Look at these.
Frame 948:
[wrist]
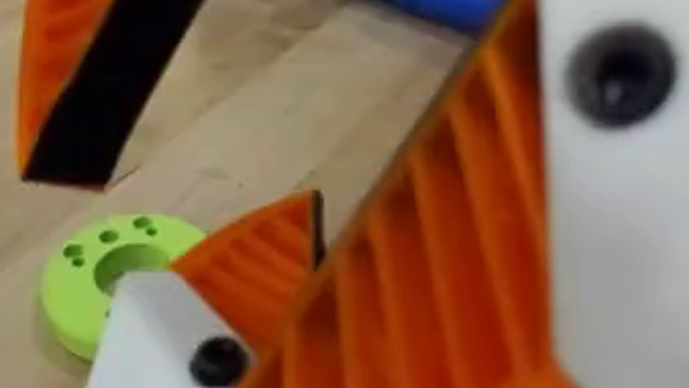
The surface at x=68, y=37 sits 171 mm from the camera.
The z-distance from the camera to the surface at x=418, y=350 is 109 mm.
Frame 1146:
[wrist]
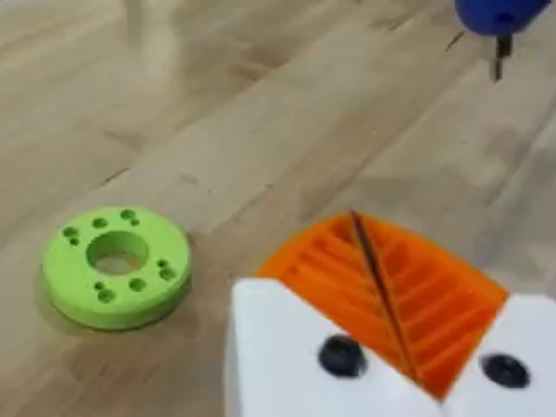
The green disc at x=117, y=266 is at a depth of 383 mm.
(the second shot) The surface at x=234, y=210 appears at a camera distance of 441 mm.
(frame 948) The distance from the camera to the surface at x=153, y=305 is 170 mm.
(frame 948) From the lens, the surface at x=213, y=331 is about 166 mm away.
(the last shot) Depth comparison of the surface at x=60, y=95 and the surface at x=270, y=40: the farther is the surface at x=270, y=40.
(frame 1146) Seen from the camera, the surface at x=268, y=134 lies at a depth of 515 mm.
